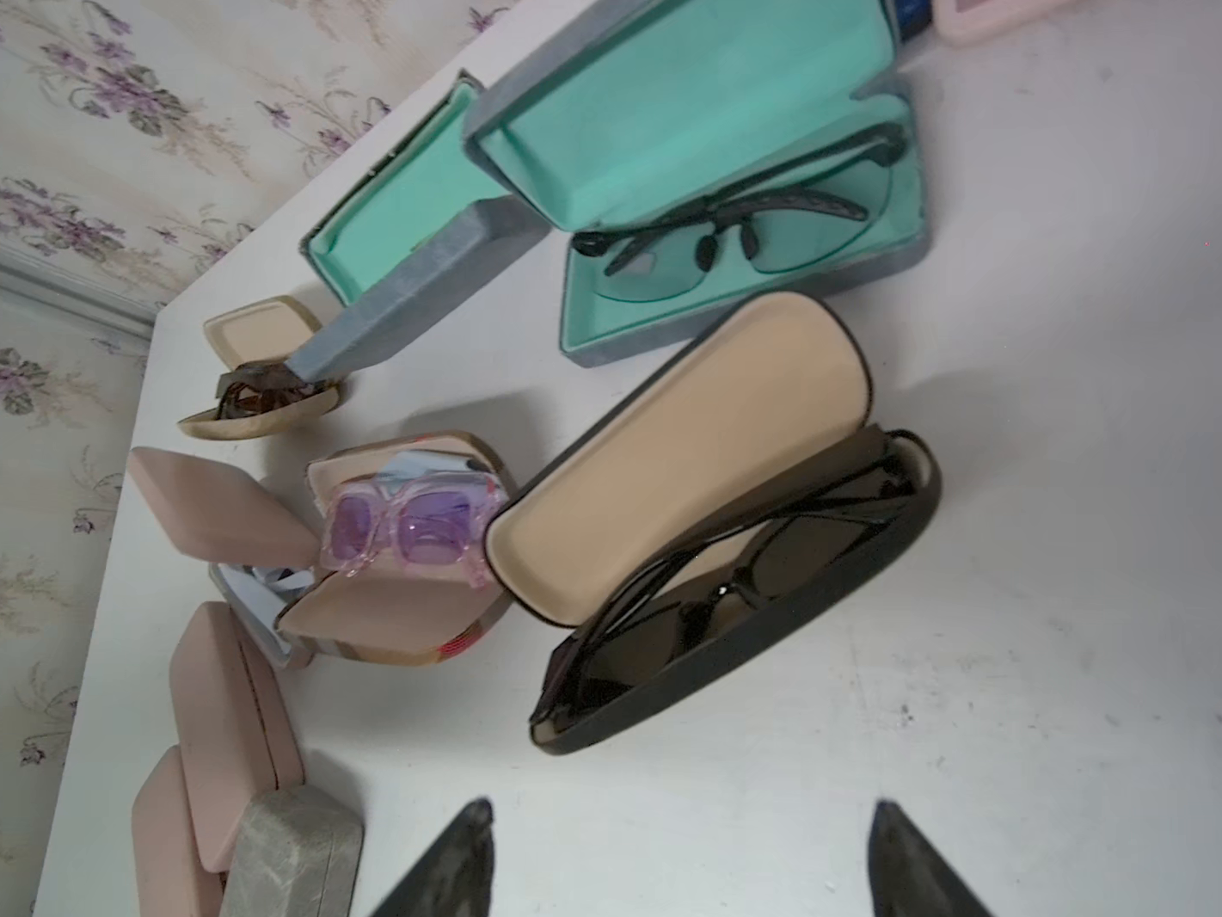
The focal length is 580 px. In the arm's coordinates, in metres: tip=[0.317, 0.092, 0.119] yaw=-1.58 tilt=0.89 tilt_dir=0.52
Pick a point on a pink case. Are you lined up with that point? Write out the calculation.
Pink case: at (178, 892)
Where the gripper would land if lowered straight down: (853, 757)
Offset right in the image ≈ -0.398 m
Offset up in the image ≈ -0.096 m
Image right, in the arm's axes = (cos(yaw), sin(yaw)) = (cos(-1.58), sin(-1.58)) = (-0.009, -1.000)
Image up, in the arm's axes = (-sin(yaw), cos(yaw)) = (1.000, -0.009)
Move = offset right × image right + offset up × image up = -0.398 × (-0.009, -1.000) + (-0.096) × (1.000, -0.009) = (-0.092, 0.399) m
New position = tip + move = (0.317, 0.092) + (-0.092, 0.399) = (0.225, 0.491) m
Length of the move = √((-0.092)² + 0.399²) = 0.409 m
Lined up (within 0.02 m)? 0.409 ≥ 0.02, so no
